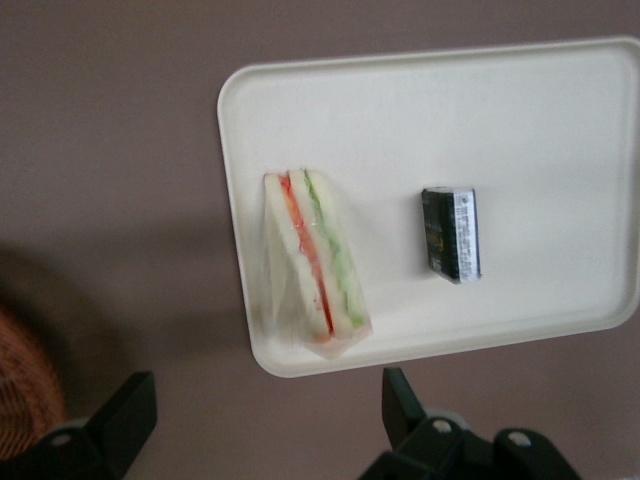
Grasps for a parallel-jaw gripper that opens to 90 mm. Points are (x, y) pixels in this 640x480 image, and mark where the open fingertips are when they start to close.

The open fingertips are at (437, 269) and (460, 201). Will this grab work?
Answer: No

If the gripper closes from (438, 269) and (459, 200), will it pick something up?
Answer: No

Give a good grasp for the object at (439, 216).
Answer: [[445, 282], [458, 180]]

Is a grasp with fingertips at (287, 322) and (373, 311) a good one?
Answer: Yes

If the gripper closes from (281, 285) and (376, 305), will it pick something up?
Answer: Yes

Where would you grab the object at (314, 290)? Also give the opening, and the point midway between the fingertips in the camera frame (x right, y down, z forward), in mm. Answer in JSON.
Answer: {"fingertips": [[281, 283], [368, 270]], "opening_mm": 68, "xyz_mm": [2, 25, 299]}

